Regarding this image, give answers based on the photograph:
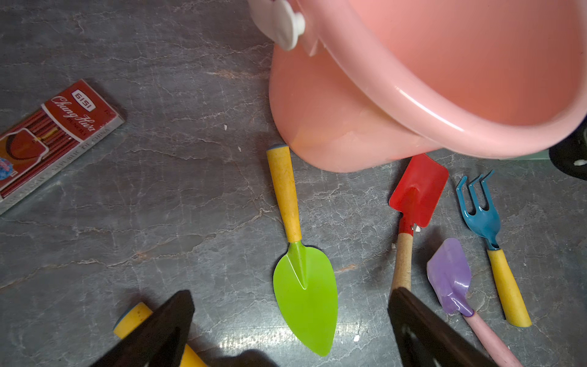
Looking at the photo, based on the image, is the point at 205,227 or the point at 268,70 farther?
the point at 268,70

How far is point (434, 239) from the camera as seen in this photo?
300mm

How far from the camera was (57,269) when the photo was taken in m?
0.18

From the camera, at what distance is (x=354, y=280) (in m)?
0.26

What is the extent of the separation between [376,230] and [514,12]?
226 mm

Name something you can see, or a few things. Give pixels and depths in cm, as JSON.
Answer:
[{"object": "green trowel", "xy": [305, 292], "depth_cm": 23.4}]

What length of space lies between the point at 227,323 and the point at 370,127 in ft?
0.72

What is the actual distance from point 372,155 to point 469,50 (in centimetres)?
13.1

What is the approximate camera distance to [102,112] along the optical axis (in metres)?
0.20

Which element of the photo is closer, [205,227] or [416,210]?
[205,227]

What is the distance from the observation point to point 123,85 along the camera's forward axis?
0.727 ft

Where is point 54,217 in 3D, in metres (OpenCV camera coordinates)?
(-0.218, 0.030, 0.189)

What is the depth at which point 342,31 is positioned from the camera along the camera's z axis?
77mm

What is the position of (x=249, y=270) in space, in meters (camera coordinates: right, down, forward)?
(-0.045, 0.091, 0.226)

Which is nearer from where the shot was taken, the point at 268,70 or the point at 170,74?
the point at 170,74

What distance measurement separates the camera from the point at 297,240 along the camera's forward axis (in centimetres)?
23.0

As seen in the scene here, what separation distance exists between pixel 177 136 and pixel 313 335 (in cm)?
25.2

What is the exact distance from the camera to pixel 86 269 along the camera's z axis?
0.620 ft
